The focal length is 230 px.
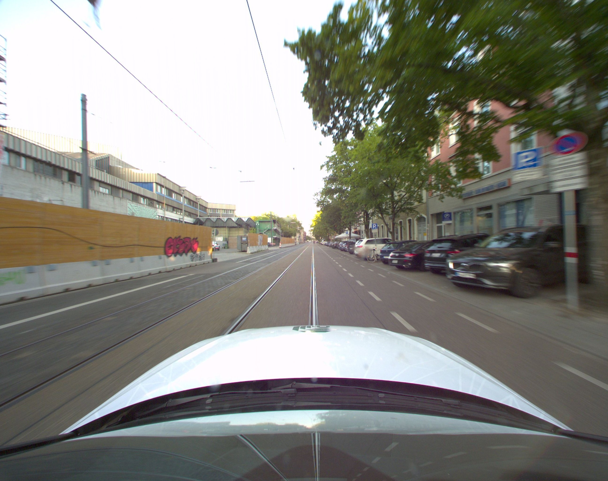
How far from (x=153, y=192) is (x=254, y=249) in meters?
27.8

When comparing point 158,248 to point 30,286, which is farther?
point 158,248

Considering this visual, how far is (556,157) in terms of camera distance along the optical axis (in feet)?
15.3

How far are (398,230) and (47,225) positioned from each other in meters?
28.4

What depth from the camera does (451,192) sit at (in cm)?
1423

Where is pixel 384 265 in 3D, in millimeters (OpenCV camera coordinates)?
(4549, 1580, 13584)

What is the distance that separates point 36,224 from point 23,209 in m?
0.54

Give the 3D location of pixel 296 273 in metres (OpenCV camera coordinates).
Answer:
(-0.57, 1.62, 10.99)

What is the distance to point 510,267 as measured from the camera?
547 centimetres

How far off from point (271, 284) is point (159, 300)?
3450mm

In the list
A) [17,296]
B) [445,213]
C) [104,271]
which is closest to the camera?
[17,296]

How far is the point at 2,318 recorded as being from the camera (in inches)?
205

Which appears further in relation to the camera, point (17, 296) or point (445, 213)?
point (445, 213)

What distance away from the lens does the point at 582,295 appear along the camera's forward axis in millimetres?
5039

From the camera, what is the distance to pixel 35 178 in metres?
23.2

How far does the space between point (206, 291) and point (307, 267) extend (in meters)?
6.81

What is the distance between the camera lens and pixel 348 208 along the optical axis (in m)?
30.0

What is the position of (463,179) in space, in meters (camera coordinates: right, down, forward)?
(6.30, -2.37, 9.25)

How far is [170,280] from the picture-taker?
9738mm

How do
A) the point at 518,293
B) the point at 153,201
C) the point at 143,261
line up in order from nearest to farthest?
1. the point at 518,293
2. the point at 143,261
3. the point at 153,201

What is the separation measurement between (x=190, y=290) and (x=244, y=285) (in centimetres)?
171

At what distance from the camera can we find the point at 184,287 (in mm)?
8056

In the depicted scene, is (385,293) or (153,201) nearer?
(385,293)
